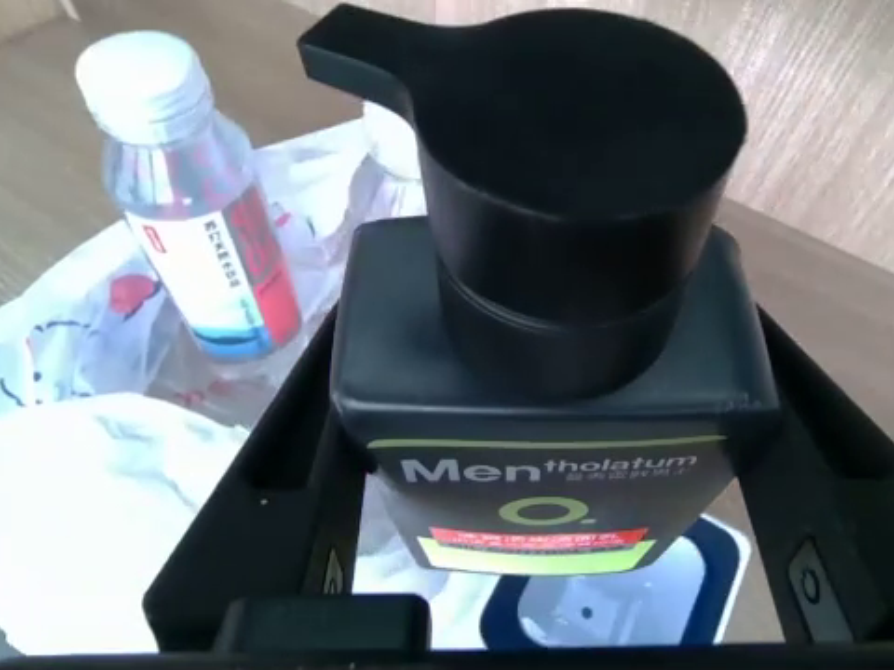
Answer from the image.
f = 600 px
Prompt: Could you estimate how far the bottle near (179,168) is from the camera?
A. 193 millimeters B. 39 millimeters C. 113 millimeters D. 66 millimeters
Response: A

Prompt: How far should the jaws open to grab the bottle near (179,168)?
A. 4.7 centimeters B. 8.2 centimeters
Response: A

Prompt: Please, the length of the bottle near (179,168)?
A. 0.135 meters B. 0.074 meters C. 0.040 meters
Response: A

